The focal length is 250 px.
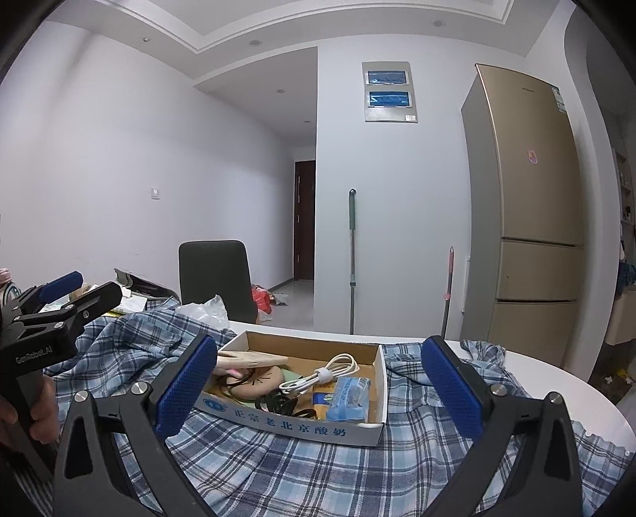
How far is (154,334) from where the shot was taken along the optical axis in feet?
1.20

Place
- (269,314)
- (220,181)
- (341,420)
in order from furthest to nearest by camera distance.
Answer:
1. (269,314)
2. (220,181)
3. (341,420)

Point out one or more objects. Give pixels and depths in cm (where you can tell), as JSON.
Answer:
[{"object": "gold fridge", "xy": [532, 215]}, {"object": "shallow cardboard box", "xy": [301, 428], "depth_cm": 21.4}, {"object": "mop", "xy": [351, 263], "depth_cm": 143.7}, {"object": "white table", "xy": [556, 382]}, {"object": "dark chair", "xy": [214, 278], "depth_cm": 110.9}, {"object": "blue packet", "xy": [349, 400], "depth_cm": 23.1}]

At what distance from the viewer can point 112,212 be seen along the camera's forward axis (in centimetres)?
121.4

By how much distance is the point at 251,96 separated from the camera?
2.14 m

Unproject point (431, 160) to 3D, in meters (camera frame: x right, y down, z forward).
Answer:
(0.670, -0.612, 1.223)

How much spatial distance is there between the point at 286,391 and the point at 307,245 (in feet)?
13.30

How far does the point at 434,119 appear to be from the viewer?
3.835ft

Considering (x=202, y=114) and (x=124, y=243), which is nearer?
(x=124, y=243)

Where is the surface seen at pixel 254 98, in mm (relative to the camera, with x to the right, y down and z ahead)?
(-693, -1868, 2212)

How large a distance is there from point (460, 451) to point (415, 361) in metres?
0.18

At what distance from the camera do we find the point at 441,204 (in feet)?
4.08

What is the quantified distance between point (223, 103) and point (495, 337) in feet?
10.15

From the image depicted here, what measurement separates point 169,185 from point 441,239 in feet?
6.78

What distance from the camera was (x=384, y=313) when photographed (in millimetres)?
1416

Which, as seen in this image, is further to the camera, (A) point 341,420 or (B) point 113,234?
(B) point 113,234

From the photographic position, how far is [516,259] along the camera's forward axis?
29.11 inches

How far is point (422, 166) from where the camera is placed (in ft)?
4.09
